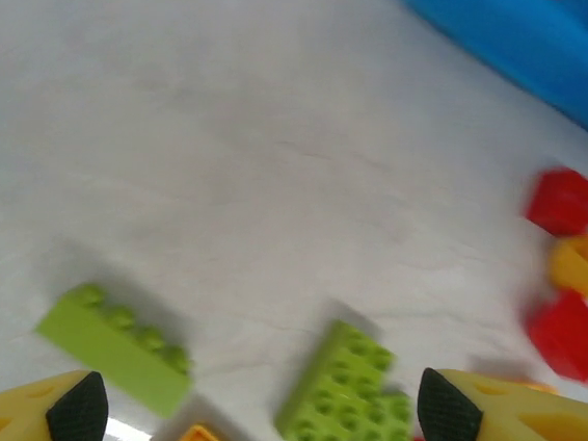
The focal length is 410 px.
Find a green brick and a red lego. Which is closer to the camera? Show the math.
Green brick: at (97, 332), depth ≈ 15.6 cm
Red lego: at (563, 197), depth ≈ 23.5 cm
Compare the depths: 15.6 < 23.5
Answer: green brick
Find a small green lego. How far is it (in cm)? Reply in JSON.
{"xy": [383, 439], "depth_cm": 21.2}
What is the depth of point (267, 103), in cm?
20.9
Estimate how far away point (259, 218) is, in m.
0.207
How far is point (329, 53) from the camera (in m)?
0.218
